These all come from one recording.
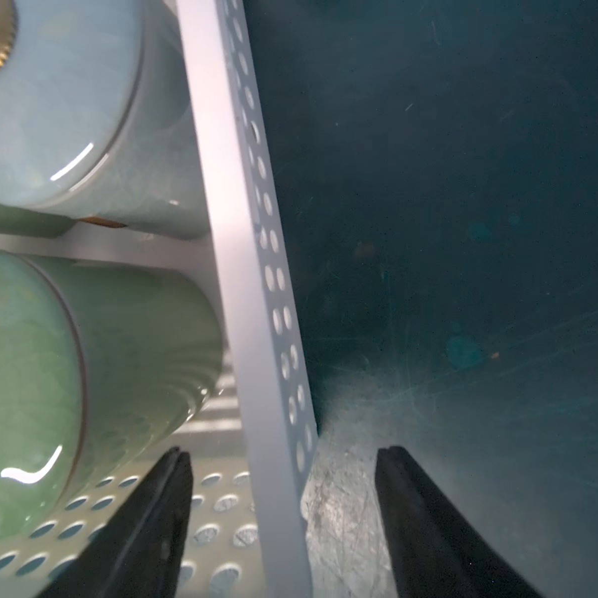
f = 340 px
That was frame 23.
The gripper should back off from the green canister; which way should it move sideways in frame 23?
right
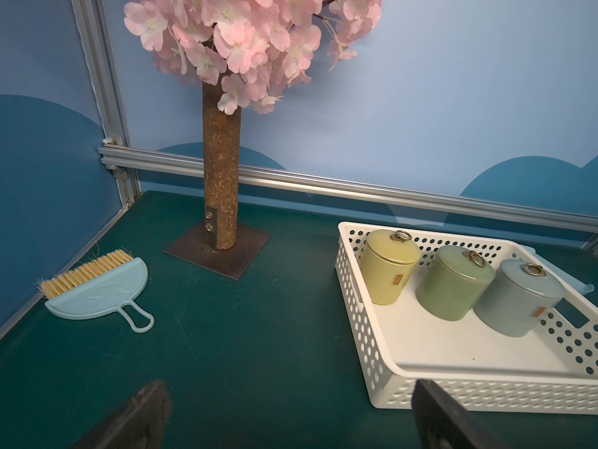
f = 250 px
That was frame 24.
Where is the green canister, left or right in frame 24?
right
